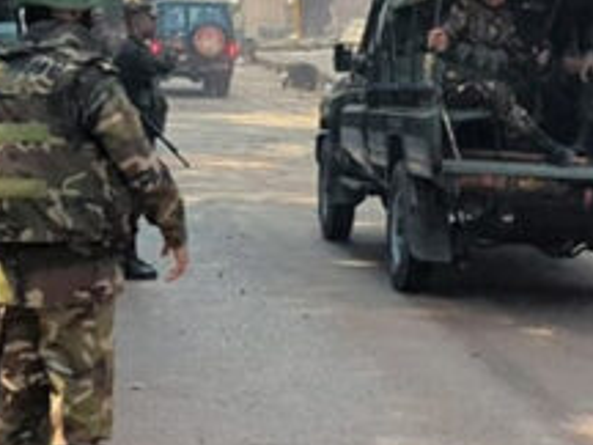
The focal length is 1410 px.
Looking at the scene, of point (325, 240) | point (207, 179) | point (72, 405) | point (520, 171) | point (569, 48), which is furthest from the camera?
point (207, 179)

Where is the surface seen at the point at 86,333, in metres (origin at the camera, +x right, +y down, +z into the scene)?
(-0.58, 0.31, 3.87)

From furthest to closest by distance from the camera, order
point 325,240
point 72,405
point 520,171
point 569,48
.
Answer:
point 325,240 > point 569,48 > point 520,171 > point 72,405

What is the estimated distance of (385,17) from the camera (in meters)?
9.85

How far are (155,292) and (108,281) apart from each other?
16.7 feet

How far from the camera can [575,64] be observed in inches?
368

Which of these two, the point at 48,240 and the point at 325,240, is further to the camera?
the point at 325,240

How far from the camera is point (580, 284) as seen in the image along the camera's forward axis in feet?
32.2

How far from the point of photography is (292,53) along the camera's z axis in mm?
45073

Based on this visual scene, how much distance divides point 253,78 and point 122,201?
3523 cm

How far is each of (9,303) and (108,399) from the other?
38cm

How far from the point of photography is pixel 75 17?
3971 mm

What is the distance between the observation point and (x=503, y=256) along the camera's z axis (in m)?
10.9

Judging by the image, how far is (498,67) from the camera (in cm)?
893

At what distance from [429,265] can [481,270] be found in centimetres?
142

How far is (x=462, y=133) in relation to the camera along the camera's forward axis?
8869mm

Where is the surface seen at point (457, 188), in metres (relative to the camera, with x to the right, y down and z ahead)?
(0.89, -0.19, 8.02)

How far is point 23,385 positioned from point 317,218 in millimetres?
9188

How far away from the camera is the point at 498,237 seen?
874 centimetres

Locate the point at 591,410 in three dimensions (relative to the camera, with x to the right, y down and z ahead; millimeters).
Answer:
(1244, 797, 6256)

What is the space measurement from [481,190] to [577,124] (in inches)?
69.7

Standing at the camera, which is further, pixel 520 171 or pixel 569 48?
pixel 569 48

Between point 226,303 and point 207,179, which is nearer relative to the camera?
point 226,303
